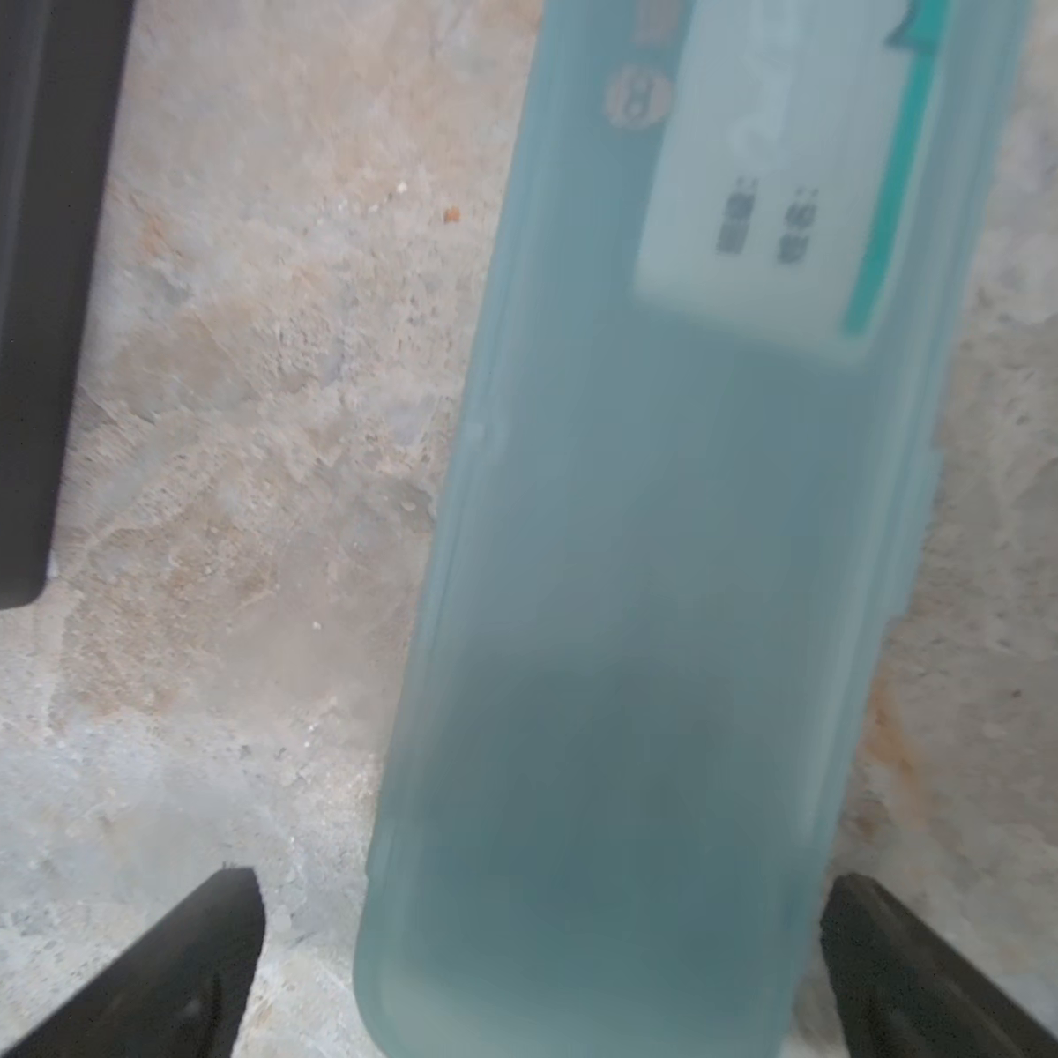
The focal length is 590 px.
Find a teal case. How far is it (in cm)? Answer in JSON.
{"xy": [697, 465], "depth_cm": 11.3}
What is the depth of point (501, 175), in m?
0.122
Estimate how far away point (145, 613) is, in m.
0.136
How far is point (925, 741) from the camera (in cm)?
11.0
